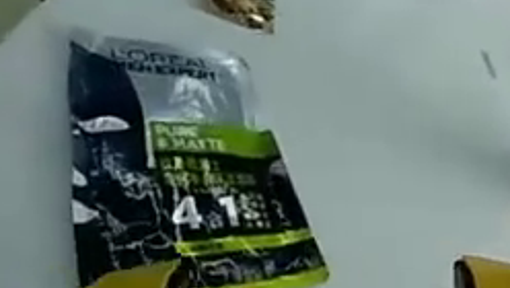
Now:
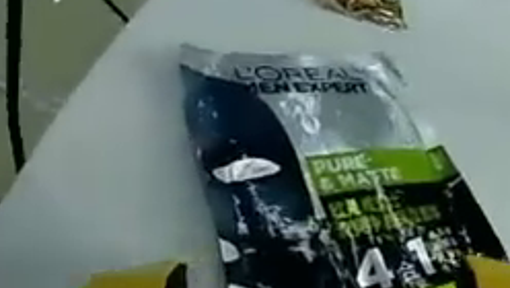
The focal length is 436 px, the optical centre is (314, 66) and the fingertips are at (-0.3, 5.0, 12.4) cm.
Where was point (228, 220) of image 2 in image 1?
[82, 160]
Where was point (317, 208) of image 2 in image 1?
[150, 160]
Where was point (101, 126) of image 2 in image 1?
[4, 81]
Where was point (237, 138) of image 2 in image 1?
[102, 101]
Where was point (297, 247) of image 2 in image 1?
[128, 185]
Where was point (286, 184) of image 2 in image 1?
[131, 138]
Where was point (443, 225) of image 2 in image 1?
[254, 191]
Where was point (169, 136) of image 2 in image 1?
[53, 97]
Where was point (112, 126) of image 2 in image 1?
[12, 82]
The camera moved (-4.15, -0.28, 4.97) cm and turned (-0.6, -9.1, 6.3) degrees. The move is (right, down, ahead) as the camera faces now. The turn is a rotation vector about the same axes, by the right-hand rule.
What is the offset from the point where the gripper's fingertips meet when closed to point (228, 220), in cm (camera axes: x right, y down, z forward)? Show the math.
Same point in image 1: (82, 160)
Lens distortion: too large to triangulate
Depth ≈ 13.7 cm
Right of the camera ≈ -2.9 cm
Down from the camera ≈ 5.1 cm
From the fingertips = (right, down, depth) − fingertips = (-2.9, 5.1, 13.7) − (-0.3, 5.0, 12.4) = (-2.6, 0.1, 1.3) cm
Would closing now pinch that exact spot? maybe
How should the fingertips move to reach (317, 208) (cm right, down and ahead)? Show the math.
Same point in image 1: (150, 160)
Lens distortion: too large to triangulate
Depth ≈ 15.2 cm
Right of the camera = (x − centre x) × depth / focal length = (317 − 314) × 15.2 / 436 = 0.1 cm
Down from the camera = (y − centre y) × depth / focal length = (208 − 66) × 15.2 / 436 = 5.0 cm
From the fingertips = (right, down, depth) − fingertips = (0.1, 5.0, 15.2) − (-0.3, 5.0, 12.4) = (0.4, 0.0, 2.8) cm
Would closing now pinch that exact spot? no
